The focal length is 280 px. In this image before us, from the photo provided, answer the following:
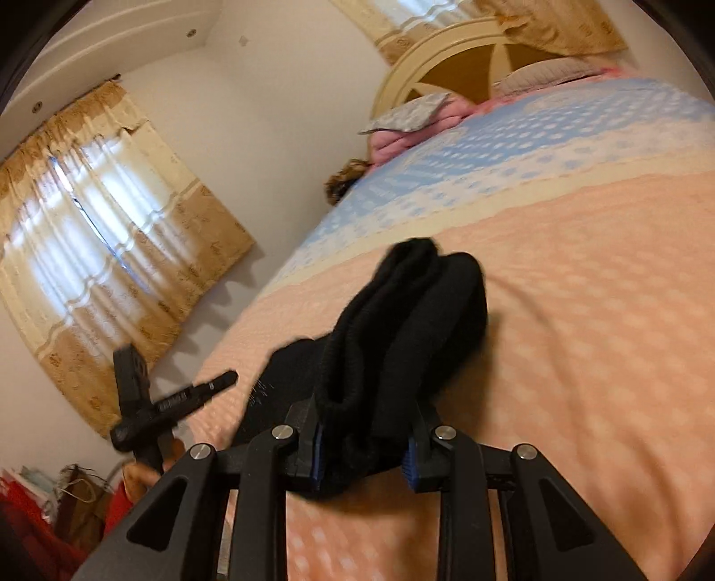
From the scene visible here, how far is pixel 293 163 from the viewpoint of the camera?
6.012 feet

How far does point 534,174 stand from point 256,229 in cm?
163.1

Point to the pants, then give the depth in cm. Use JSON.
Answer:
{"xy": [402, 322], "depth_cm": 10.8}

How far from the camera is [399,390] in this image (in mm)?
90

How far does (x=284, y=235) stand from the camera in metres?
1.740

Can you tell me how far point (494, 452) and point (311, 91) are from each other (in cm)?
225.0

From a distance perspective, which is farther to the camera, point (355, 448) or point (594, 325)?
point (594, 325)

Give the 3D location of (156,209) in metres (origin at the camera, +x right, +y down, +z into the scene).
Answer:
(-1.148, -0.561, 1.168)

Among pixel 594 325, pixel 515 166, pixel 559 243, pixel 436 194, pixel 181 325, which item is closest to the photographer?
pixel 594 325

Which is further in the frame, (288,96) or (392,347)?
(288,96)

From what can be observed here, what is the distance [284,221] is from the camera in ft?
5.732

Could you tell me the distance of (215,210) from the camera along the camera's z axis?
1416mm

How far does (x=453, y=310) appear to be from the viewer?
0.113 meters

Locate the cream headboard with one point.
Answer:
(447, 58)

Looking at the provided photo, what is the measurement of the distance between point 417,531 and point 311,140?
2.277 meters

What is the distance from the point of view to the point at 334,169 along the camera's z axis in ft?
6.400

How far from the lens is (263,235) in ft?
5.394

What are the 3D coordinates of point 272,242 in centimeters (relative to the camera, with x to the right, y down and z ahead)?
(-55.9, -42.7, 167.9)

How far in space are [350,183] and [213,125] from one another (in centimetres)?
109.9
